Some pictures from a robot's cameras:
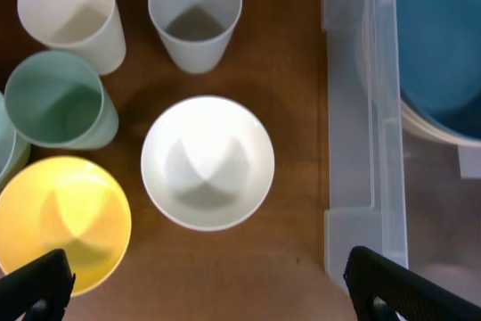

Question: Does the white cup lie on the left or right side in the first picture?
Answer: left

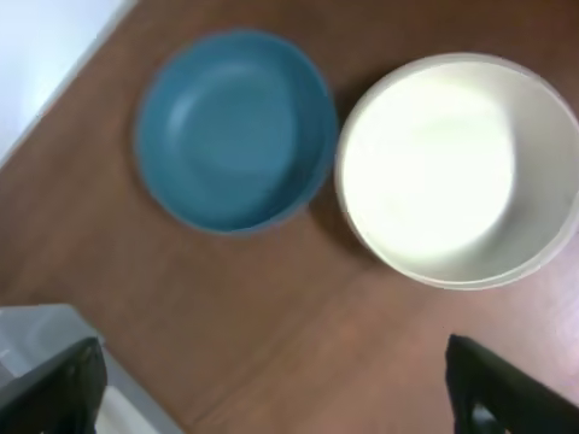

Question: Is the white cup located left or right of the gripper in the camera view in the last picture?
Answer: right

